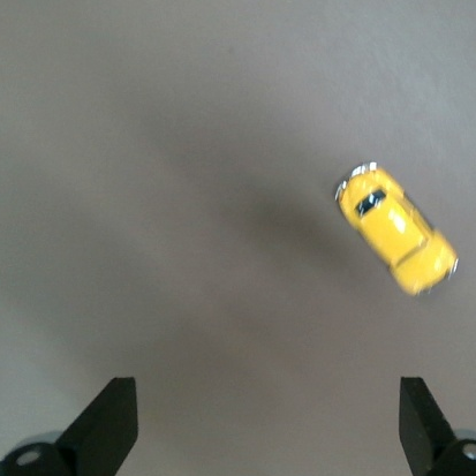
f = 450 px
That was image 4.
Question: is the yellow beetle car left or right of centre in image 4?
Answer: Right

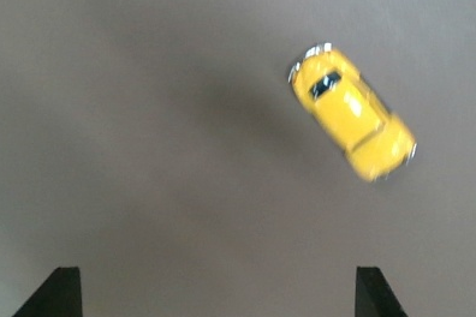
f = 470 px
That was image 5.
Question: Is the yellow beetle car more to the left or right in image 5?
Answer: Right

